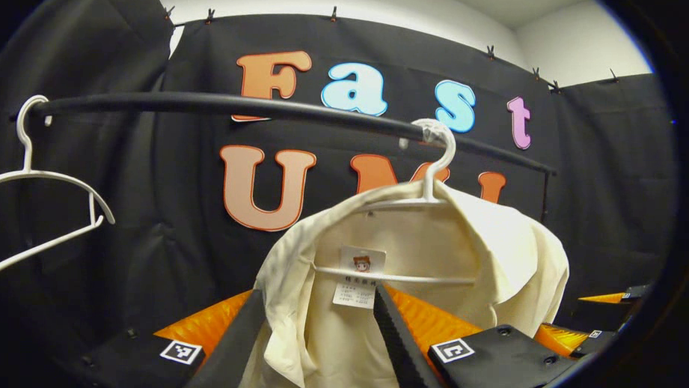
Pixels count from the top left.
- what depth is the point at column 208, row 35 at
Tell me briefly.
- Maybe 753 millimetres.
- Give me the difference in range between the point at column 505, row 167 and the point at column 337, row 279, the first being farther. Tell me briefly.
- That's about 644 millimetres.
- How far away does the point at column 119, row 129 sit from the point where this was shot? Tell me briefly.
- That's 491 millimetres.
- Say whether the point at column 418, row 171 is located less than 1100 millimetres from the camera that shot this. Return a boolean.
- True
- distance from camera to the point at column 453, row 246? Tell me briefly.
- 231 millimetres from the camera.
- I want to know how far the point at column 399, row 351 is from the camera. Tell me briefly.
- Around 85 millimetres.
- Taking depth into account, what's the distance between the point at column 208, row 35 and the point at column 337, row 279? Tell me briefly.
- I'd say 1243 millimetres.
